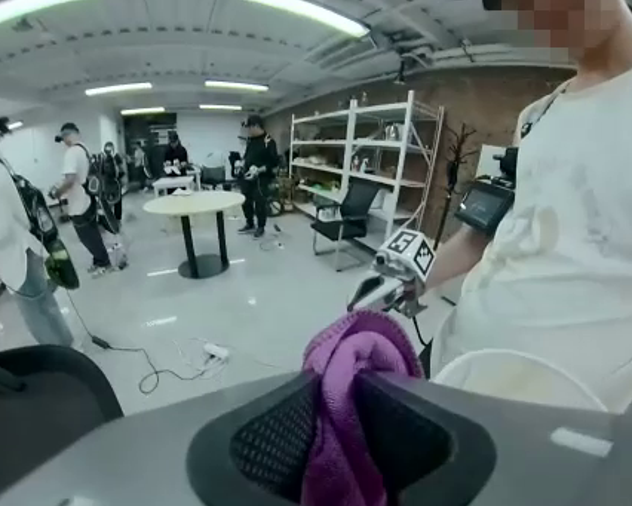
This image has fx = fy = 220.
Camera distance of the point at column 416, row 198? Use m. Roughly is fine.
2.7 m
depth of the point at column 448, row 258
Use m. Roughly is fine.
0.4 m
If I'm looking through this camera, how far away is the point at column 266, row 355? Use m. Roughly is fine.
1.4 m
